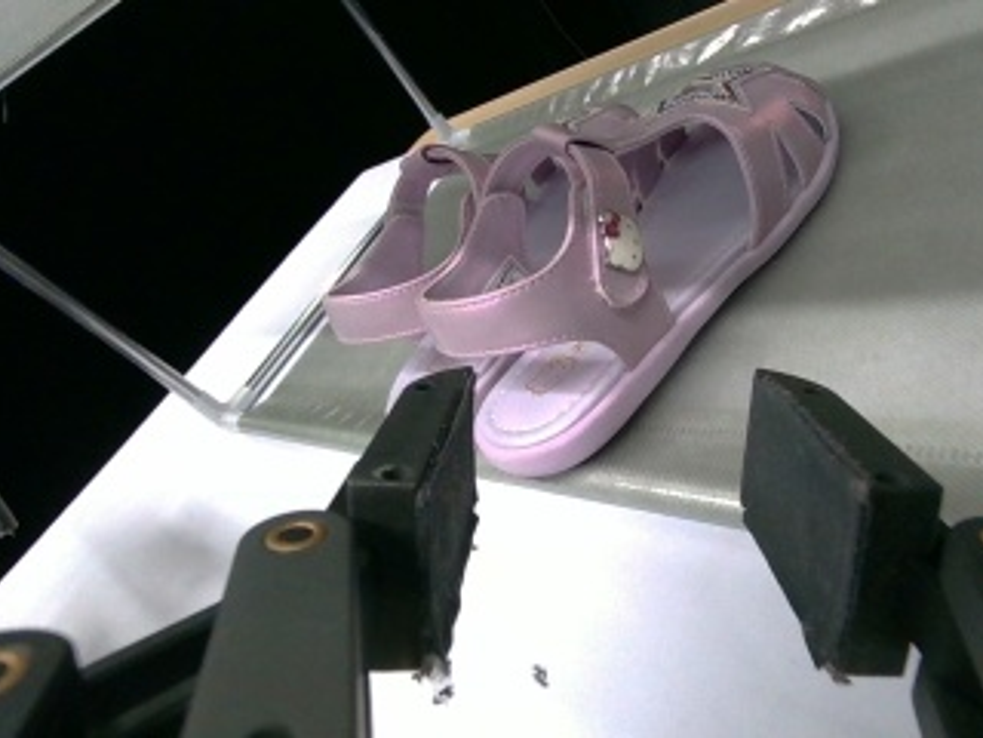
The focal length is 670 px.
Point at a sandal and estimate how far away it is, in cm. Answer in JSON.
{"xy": [597, 318], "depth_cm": 17.4}
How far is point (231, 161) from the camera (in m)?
1.057
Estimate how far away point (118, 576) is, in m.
0.361
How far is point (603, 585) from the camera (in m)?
0.173
